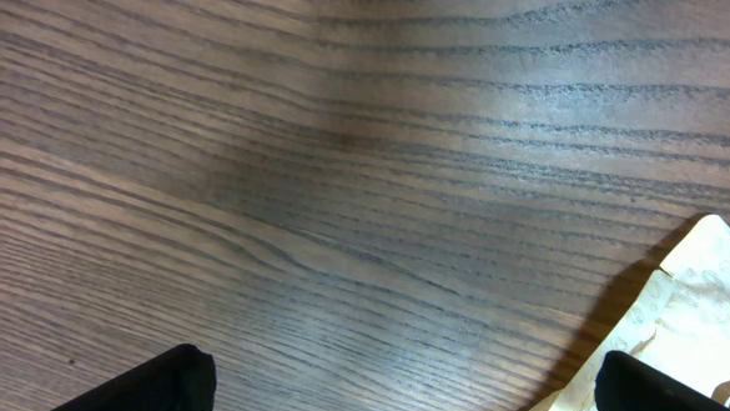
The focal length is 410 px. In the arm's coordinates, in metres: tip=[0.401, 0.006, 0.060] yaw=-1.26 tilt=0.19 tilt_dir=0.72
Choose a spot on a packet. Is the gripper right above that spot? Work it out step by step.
Packet: at (696, 326)
Spot straight below the gripper: (411, 265)
Error right in the picture ≈ 0.111 m
Error up in the picture ≈ -0.020 m
Picture right, in the arm's axes = (cos(yaw), sin(yaw)) = (cos(-1.26), sin(-1.26)) = (0.306, -0.952)
Picture up, in the arm's axes = (-sin(yaw), cos(yaw)) = (0.952, 0.306)
Move = error right * picture right + error up * picture up = 0.111 * (0.306, -0.952) + (-0.020) * (0.952, 0.306) = (0.015, -0.112) m
Goal = tip + move = (0.401, 0.006) + (0.015, -0.112) = (0.416, -0.106) m
Distance to move = sqrt(0.015^2 + (-0.112)^2) = 0.113 m
Lined up (within 0.02 m)? 0.113 >= 0.02, so no
